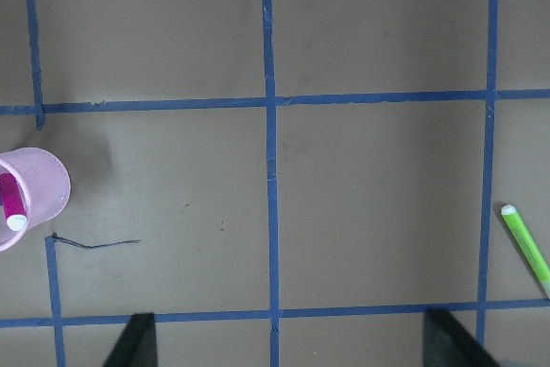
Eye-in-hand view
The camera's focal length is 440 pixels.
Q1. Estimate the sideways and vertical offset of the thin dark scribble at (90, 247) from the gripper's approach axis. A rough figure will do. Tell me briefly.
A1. The gripper should go 19 centimeters left and 7 centimeters down.

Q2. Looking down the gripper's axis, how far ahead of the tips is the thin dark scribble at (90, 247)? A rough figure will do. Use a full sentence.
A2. To be level with the thin dark scribble at (90, 247), the gripper must still advance 32 centimeters.

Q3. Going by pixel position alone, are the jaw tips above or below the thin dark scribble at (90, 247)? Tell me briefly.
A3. The jaw tips appear below the thin dark scribble at (90, 247) in the photo.

